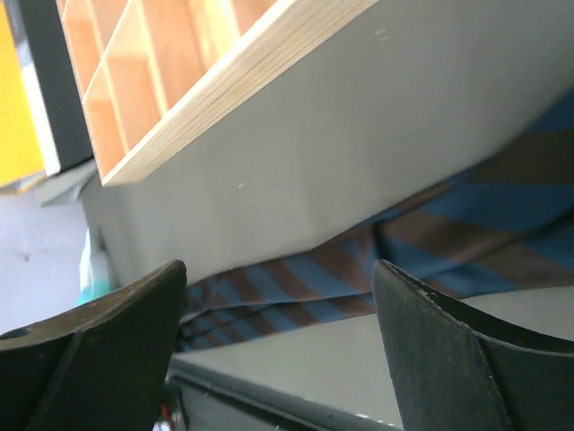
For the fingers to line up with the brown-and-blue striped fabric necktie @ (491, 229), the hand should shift 0.09 metres to the right.
